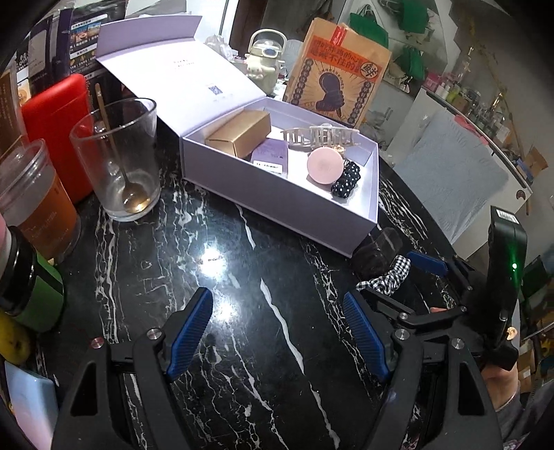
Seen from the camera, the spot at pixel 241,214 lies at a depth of 22.8 cm.
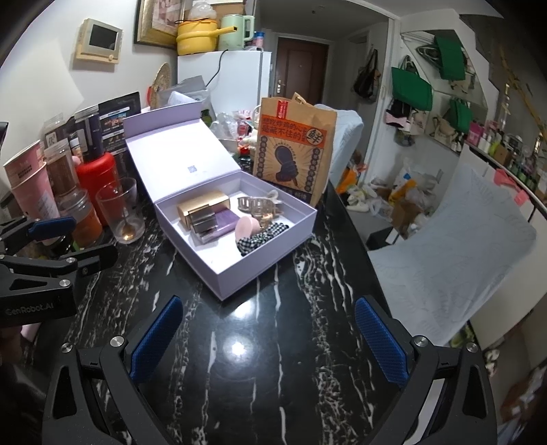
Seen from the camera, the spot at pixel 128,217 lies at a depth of 32.0 cm.
